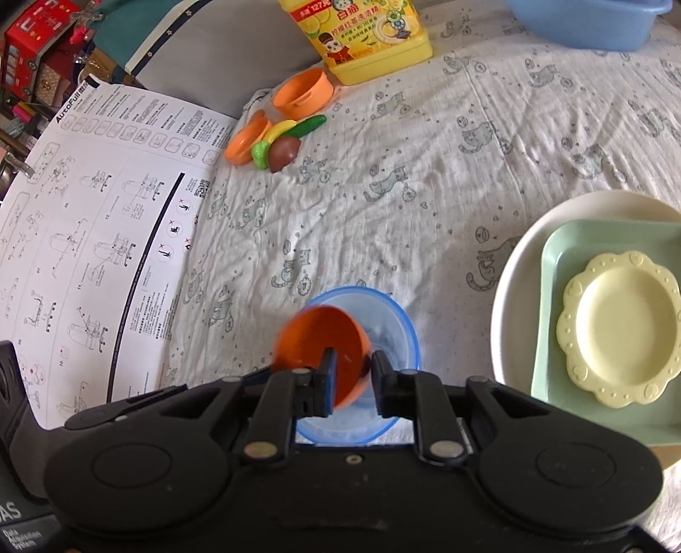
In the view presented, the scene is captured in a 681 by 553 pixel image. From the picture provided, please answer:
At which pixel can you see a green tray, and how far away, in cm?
(553, 255), 17.8 cm

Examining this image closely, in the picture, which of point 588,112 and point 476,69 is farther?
point 476,69

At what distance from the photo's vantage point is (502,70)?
27.2 cm

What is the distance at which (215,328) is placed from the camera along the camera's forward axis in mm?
340

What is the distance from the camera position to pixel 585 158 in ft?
0.645

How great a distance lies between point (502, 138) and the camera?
24.7 centimetres

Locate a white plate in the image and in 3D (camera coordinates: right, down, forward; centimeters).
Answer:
[511,272], at (10.2, -0.5, 18.7)

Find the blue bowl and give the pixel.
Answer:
(400, 323)

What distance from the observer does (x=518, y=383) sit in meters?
0.160

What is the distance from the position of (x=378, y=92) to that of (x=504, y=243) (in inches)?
10.51

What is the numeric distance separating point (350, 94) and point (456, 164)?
217 millimetres

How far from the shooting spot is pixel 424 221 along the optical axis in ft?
0.832

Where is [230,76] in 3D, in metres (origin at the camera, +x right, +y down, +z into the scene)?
(-0.262, -0.439, 0.538)

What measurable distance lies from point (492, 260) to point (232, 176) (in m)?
0.411

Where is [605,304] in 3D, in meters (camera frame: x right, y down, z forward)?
(0.159, 0.015, 0.152)

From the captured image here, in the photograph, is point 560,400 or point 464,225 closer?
point 560,400

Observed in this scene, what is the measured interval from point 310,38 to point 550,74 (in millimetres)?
304

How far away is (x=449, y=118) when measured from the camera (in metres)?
0.282

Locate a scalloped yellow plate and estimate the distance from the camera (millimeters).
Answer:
[617,328], 143 millimeters

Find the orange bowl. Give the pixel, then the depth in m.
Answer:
(324, 336), 0.167 m

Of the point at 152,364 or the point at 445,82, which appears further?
the point at 152,364

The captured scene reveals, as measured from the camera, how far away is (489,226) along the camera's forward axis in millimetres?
224
